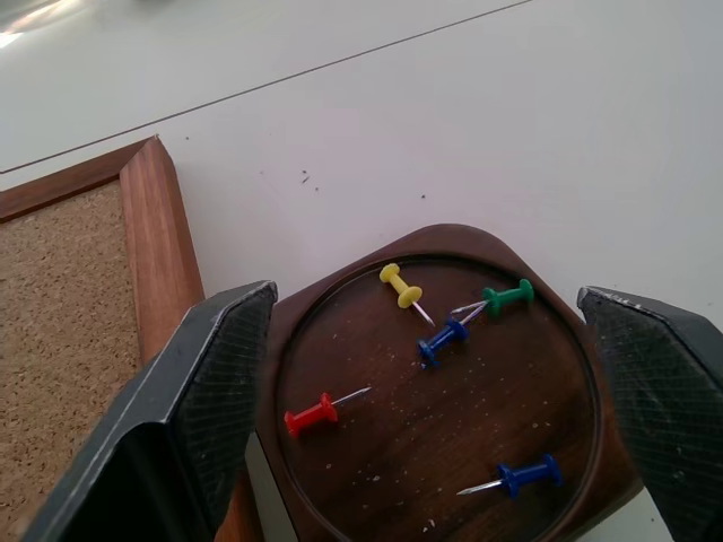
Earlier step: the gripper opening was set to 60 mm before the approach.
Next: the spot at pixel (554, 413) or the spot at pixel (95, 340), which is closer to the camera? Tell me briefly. The spot at pixel (554, 413) is the nearer one.
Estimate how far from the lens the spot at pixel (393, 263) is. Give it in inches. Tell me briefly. I'd say 6 inches.
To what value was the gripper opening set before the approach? 60 mm
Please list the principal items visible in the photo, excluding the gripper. Push pins, wooden tray, framed cork board, white surface
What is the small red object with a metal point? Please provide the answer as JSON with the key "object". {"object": "push pin"}
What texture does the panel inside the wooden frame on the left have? The panel has a grainy, speckled tan texture resembling cork.
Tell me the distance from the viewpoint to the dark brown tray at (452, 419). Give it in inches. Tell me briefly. Somewhere near 5 inches.
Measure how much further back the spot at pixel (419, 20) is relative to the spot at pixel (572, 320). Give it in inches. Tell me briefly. Approximately 5 inches.
